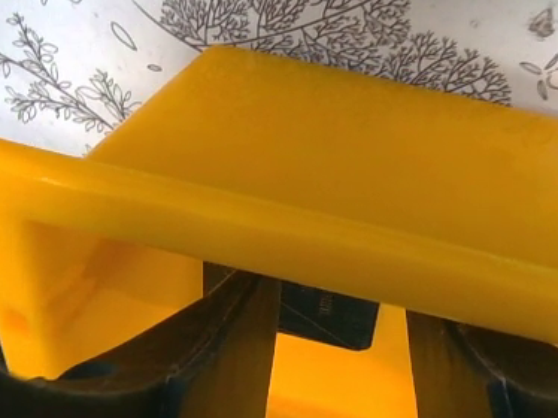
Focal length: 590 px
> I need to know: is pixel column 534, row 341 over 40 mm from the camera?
Yes.
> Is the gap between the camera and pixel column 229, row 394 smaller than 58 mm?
No.
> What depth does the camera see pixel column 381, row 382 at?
199 mm.
